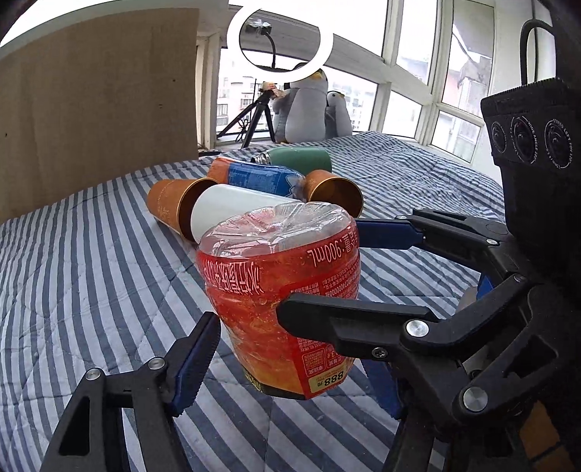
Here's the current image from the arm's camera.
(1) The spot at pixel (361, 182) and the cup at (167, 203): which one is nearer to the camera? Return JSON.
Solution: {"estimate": "cup at (167, 203)"}
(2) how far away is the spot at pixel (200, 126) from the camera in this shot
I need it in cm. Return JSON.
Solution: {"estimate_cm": 57.6}
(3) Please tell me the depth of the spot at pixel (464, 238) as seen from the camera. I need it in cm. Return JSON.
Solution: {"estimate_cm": 10.7}
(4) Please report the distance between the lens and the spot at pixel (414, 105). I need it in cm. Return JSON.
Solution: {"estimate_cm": 133.8}
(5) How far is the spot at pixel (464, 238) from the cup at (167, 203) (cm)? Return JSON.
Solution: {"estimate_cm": 26.1}
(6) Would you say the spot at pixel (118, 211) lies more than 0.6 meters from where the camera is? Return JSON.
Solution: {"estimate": false}
